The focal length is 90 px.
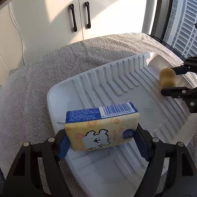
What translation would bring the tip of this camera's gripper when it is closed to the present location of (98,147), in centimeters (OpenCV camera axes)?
(-0.6, 2.4, -3.3)

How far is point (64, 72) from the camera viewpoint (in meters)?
0.205

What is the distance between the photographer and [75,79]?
15.1 cm

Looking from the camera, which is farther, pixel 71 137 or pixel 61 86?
pixel 61 86

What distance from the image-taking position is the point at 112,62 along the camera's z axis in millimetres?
166

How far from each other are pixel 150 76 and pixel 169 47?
1.033ft

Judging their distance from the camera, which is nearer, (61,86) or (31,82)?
(61,86)

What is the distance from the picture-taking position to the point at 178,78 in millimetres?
157

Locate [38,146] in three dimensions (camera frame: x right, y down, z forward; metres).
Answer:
(-0.058, 0.045, 0.067)

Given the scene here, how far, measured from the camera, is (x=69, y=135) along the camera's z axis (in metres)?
0.082

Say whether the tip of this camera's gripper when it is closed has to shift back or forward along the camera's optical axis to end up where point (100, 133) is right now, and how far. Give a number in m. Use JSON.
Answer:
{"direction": "back", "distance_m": 0.046}

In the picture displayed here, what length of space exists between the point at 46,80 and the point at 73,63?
0.079 metres

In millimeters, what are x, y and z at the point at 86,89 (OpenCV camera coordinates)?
(-22, -16, 169)

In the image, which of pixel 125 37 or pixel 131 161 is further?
pixel 125 37

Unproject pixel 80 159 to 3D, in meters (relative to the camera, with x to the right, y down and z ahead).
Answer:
(-0.024, 0.078, 0.100)

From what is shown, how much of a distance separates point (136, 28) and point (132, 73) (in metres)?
0.443

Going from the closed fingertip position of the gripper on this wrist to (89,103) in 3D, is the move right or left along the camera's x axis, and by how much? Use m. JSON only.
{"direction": "left", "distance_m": 0.021}

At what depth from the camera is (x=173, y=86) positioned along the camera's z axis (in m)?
0.132

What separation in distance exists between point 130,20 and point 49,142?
1.893 ft

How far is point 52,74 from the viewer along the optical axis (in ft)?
0.666

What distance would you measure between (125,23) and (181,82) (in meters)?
0.416

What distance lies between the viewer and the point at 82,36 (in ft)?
1.134

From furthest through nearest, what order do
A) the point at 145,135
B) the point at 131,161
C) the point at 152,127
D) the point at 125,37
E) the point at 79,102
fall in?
1. the point at 125,37
2. the point at 79,102
3. the point at 152,127
4. the point at 131,161
5. the point at 145,135

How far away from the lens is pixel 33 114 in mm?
150

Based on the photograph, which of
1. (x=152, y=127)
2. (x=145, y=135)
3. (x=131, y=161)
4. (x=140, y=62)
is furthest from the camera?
(x=140, y=62)

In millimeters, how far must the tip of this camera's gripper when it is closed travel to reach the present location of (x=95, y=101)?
41

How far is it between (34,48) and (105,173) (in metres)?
0.452
